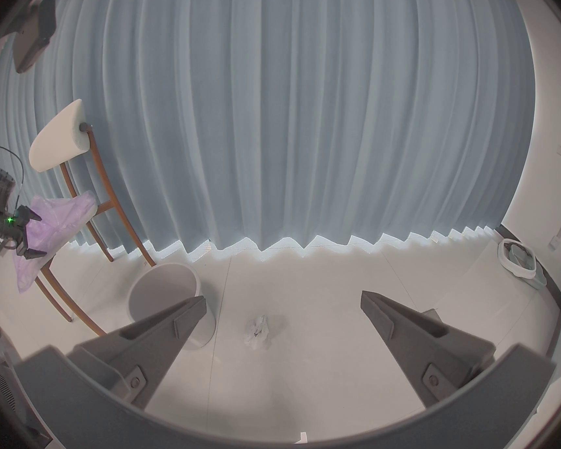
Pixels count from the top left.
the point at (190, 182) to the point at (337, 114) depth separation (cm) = 17.8
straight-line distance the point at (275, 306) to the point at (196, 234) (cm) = 50.4
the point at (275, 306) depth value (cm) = 59.6
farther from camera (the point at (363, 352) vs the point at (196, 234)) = point at (196, 234)
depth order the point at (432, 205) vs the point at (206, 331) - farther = point at (432, 205)
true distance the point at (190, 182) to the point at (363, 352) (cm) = 90.5
